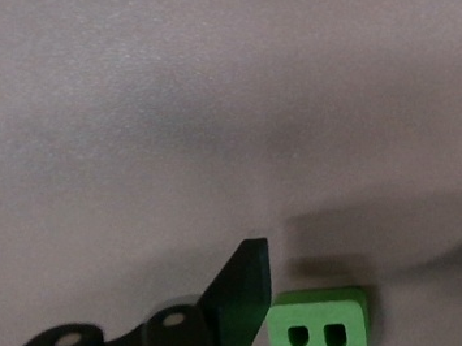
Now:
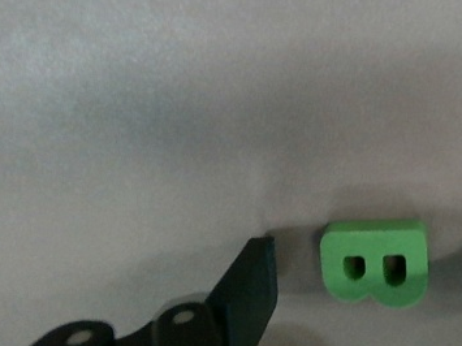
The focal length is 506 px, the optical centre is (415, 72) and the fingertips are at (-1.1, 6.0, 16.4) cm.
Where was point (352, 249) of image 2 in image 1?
[295, 320]
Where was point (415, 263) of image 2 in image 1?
[354, 331]
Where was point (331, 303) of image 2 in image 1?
out of view
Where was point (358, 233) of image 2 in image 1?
[300, 306]
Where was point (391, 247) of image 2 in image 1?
[331, 317]
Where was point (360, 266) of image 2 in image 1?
[303, 335]
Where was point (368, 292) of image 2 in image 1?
out of view
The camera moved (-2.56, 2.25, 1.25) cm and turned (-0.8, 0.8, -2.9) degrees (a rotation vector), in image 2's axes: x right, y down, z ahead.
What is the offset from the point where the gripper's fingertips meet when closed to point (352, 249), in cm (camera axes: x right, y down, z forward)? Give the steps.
Match in image 1: (295, 320)
Lens distortion: small
Corrected for the turn = (295, 320) rotated by (0.8, -0.8, 2.9) degrees = (276, 306)
Parallax in x = 276 − 352 = -76 px
Pixels from centre = 276 − 415 = -139 px
Depth = (focal length × move right − pixels from centre × move ahead) / parallax = (506 × (-2.56) − (-139) × 1.25) / (-76) = (-1295.36 − (-173.75)) / (-76) = -1121.61 / (-76) = 14.8 cm
Right of the camera = (x − centre x) × depth / focal length = (352 − 415) × 14.8 / 506 = -1.8 cm
Down from the camera = (y − centre y) × depth / focal length = (249 − 72) × 14.8 / 506 = 5.2 cm
Offset = (right, down, depth) − fingertips = (-1.8, 5.2, 14.8) − (-1.1, 6.0, 16.4) = (-0.7, -0.8, -1.6) cm
Would the fingertips close on that exact spot? yes
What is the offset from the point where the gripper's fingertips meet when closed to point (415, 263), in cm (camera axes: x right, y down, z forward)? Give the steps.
Match in image 1: (354, 331)
Lens distortion: small
Corrected for the turn = (354, 331) rotated by (0.8, -0.8, 2.9) degrees = (334, 319)
Parallax in x = 334 − 415 = -81 px
Pixels from centre = 334 − 415 = -81 px
Depth = (focal length × move right − pixels from centre × move ahead) / parallax = (506 × (-2.56) − (-81) × 1.25) / (-81) = (-1295.36 − (-101.25)) / (-81) = -1194.11 / (-81) = 14.7 cm
Right of the camera = (x − centre x) × depth / focal length = (415 − 415) × 14.7 / 506 = 0.0 cm
Down from the camera = (y − centre y) × depth / focal length = (263 − 72) × 14.7 / 506 = 5.5 cm
Offset = (right, down, depth) − fingertips = (0.0, 5.5, 14.7) − (-1.1, 6.0, 16.4) = (1.1, -0.5, -1.7) cm
Would the fingertips close on that exact spot? yes
